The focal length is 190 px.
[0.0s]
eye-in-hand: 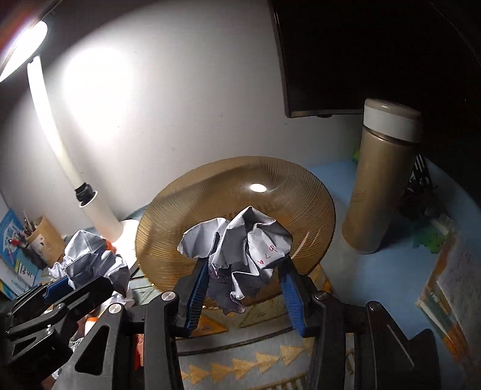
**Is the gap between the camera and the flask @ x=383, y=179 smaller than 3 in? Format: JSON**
{"value": false}

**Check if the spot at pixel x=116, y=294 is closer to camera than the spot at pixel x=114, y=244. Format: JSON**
{"value": true}

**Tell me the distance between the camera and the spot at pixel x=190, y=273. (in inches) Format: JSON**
{"value_in": 8.8}

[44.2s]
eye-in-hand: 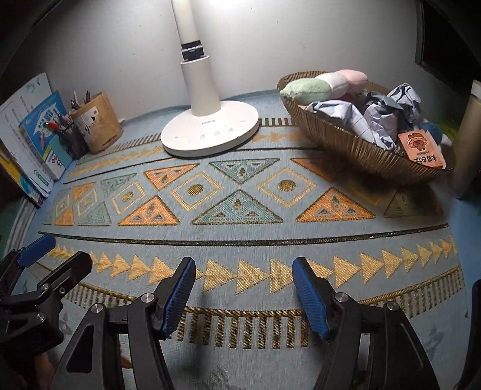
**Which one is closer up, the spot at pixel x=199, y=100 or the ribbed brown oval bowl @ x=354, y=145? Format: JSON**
{"value": "ribbed brown oval bowl @ x=354, y=145"}

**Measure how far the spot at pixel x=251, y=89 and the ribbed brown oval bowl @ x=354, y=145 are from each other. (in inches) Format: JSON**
{"value_in": 10.4}

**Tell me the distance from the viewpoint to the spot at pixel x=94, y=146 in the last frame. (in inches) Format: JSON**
{"value_in": 12.3}

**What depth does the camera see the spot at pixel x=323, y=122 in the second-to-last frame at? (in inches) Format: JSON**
{"value_in": 13.9}

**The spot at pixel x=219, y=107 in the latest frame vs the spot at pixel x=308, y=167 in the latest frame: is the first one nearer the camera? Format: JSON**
{"value": false}

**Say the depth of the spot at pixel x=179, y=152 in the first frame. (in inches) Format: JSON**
{"value_in": 13.0}

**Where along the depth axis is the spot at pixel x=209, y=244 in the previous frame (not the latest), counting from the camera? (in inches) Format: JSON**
{"value_in": 4.4}

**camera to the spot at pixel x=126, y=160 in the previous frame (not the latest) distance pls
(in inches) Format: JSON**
{"value_in": 12.1}

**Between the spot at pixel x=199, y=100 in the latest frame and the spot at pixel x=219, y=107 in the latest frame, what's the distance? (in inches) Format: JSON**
{"value_in": 1.5}

